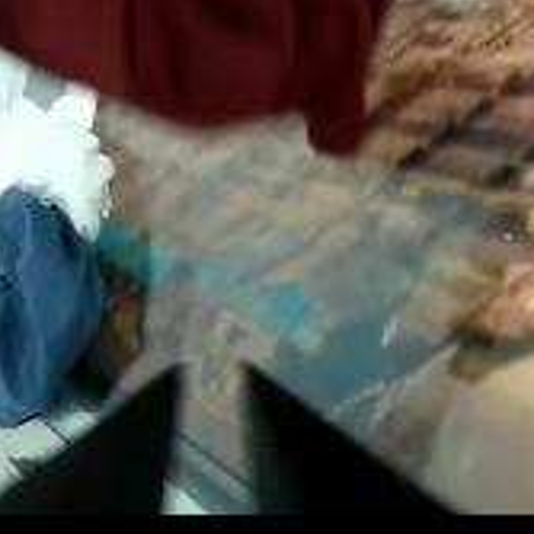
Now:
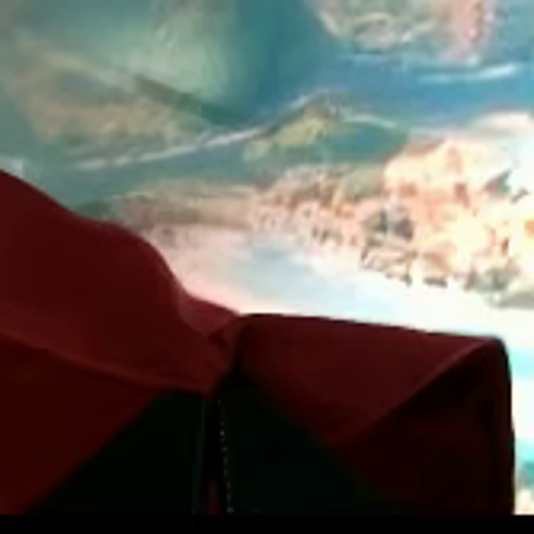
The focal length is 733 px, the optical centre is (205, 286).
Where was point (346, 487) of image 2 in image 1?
on the gripper
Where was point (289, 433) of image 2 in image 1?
on the gripper
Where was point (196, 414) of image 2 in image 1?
on the gripper
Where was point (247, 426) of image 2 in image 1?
on the gripper
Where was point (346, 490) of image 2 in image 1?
on the gripper
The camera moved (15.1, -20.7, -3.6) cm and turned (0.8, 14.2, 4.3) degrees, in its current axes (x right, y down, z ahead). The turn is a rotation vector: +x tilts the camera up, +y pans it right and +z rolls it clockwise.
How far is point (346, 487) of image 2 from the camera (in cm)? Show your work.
Same point in image 1: it moves with the camera, so can't triangulate
Depth by eye: about 13.0 cm
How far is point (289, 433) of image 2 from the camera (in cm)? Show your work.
Same point in image 1: it moves with the camera, so can't triangulate
Depth by eye: about 15.2 cm
